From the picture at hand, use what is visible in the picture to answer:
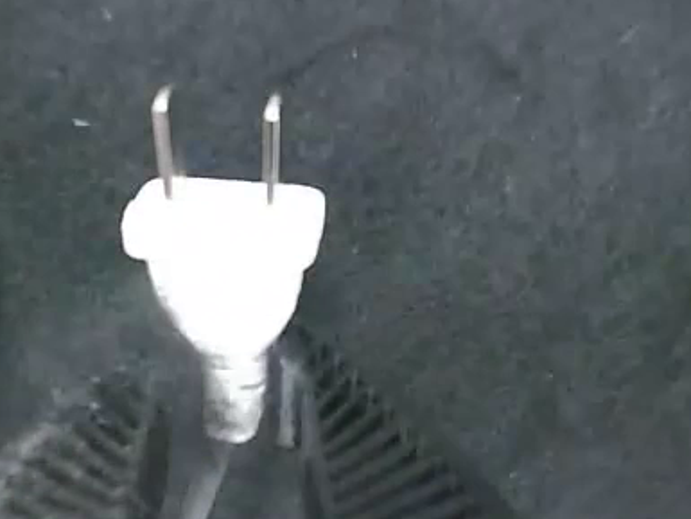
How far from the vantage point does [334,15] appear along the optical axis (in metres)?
0.12

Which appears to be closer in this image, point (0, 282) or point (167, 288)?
point (167, 288)

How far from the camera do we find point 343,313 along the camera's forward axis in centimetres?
14.0

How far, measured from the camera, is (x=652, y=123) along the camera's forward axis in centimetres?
13.5

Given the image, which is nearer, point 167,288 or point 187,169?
point 167,288

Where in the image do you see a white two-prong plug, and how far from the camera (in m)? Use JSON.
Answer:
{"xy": [225, 241], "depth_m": 0.099}

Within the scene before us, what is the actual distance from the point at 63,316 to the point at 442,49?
0.08 m

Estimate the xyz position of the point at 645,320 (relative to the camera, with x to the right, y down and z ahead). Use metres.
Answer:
(0.051, 0.010, 0.146)

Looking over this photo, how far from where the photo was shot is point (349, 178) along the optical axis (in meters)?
0.13

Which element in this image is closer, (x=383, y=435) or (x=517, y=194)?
(x=383, y=435)

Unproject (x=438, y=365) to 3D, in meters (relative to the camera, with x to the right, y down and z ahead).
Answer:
(0.016, 0.018, 0.145)

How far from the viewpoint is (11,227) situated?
13.0cm

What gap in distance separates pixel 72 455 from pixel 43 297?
0.05m

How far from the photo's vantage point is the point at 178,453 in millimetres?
146

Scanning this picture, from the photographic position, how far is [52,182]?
0.13m

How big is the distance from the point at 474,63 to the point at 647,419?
0.235 feet

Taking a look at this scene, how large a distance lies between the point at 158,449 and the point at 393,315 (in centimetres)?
5.2

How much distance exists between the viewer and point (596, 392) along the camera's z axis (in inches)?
5.88
